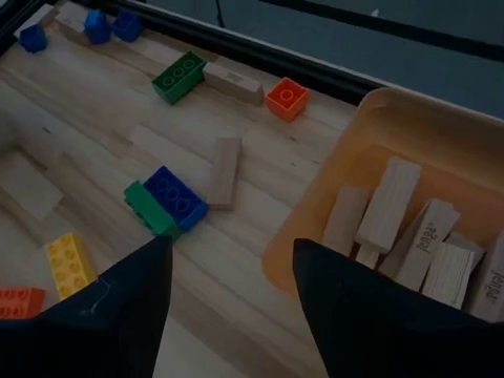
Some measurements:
Trimming the image from the bottom edge upward, which of the yellow brick at pixel (74, 273) or the green brick at pixel (182, 77) stays visible longer?
1. the yellow brick
2. the green brick
Answer: 2.
Suppose the wooden block at pixel (380, 225) is rotated so it points at the green brick at pixel (182, 77). Does it then point right or left in the camera's view?
1. left
2. right
Answer: 1.
Which direction, left or right in the image, do you nudge the wooden block at pixel (380, 225) to move it farther from the green brick at pixel (182, 77)?
1. right
2. left
Answer: 1.
Suppose a lens blur is added that grows stronger with distance from the camera. Which of the wooden block at pixel (380, 225) or the green brick at pixel (182, 77) would be more blurred?
1. the green brick
2. the wooden block
Answer: 1.
